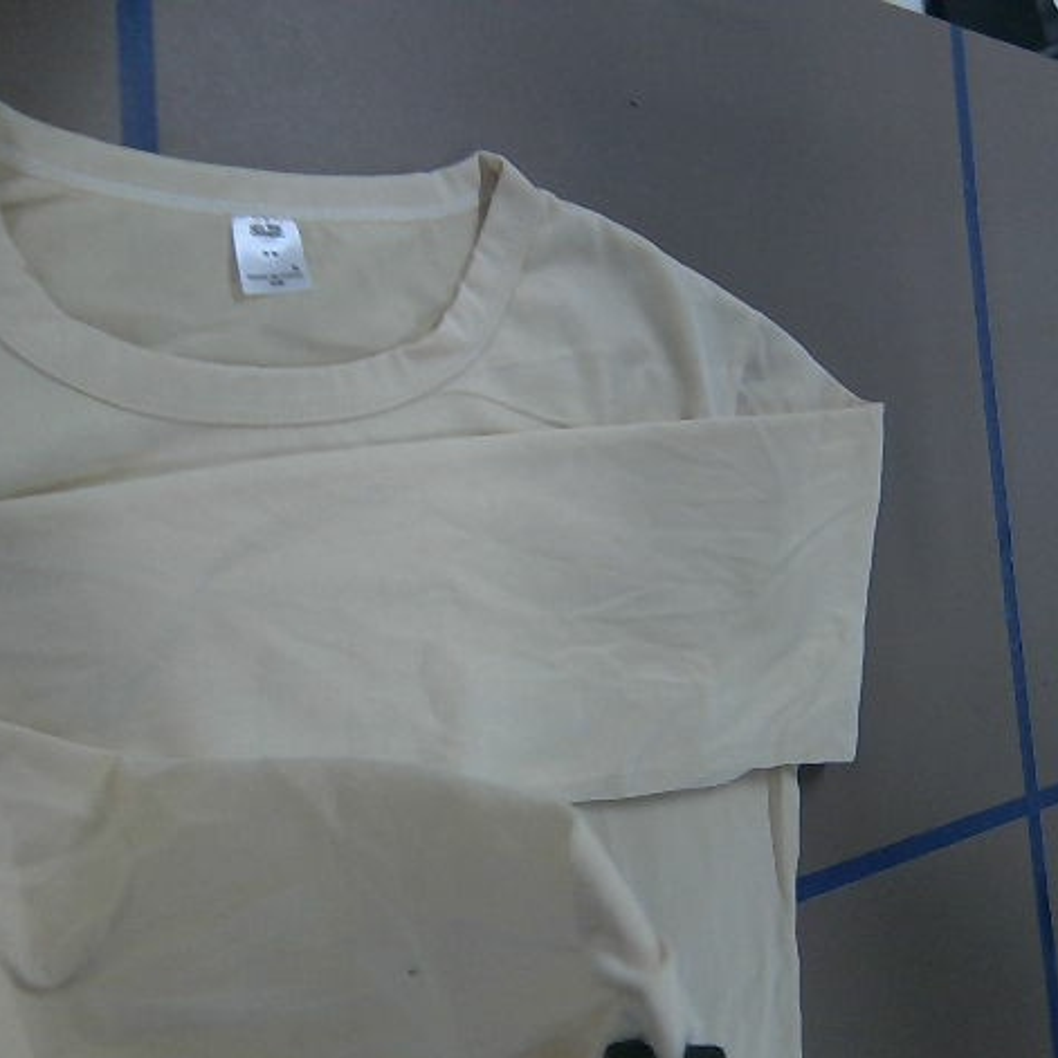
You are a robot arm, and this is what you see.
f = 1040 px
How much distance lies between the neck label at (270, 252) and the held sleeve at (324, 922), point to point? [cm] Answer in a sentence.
From the neck label to the held sleeve it is 20.1 cm.
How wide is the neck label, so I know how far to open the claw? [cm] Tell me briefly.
In reality, the neck label is 2.0 cm wide.
